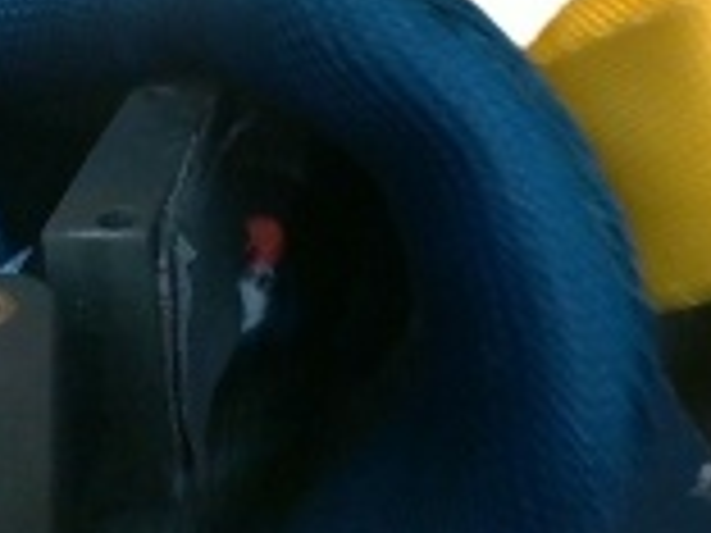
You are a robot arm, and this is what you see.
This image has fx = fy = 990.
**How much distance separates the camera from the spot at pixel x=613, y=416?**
Roughly 8.1 cm

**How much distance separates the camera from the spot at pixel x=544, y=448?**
Roughly 8.2 cm

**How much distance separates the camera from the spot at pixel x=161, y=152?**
Roughly 8.8 cm

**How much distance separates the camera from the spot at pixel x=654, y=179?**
Roughly 8.5 cm

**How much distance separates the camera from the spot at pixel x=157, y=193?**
Roughly 8.2 cm

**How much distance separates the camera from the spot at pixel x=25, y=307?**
Roughly 7.6 cm

